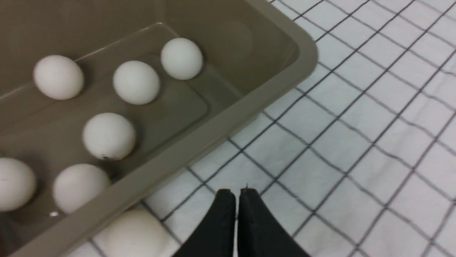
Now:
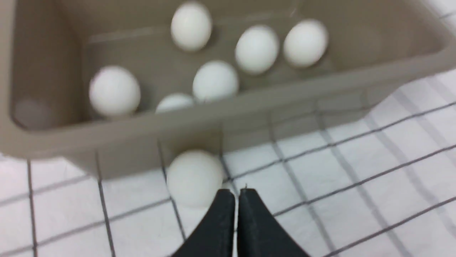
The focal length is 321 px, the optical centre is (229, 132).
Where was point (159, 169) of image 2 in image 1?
[87, 242]
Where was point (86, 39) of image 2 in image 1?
out of view
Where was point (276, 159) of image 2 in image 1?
[198, 183]
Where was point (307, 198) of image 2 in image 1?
hidden
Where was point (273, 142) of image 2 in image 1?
[190, 169]
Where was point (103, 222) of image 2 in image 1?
out of view
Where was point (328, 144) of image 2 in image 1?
[239, 150]
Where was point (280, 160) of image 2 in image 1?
[202, 183]
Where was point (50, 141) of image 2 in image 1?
out of view
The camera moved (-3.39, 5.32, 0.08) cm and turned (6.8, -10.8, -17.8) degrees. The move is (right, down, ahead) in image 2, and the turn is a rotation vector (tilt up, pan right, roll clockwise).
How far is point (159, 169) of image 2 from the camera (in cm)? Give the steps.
Same point in image 1: (87, 242)
Lens distortion: small
With the camera's turn undone = (87, 242) rotated by (-6.8, 10.8, 17.8) degrees = (119, 237)
Shift in y = 237 - 169 = 68 px
Pixels from centre = 237 - 132 = 105 px
Depth = (focal length * move down - pixels from centre * move ahead) / shift = (321 * 5.32 - 105 * 0.08) / 68 = (1707.72 - 8.4) / 68 = 1699.32 / 68 = 25.0 cm
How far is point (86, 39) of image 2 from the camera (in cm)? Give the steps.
Same point in image 1: out of view, so can't triangulate
Estimated depth: about 32.6 cm
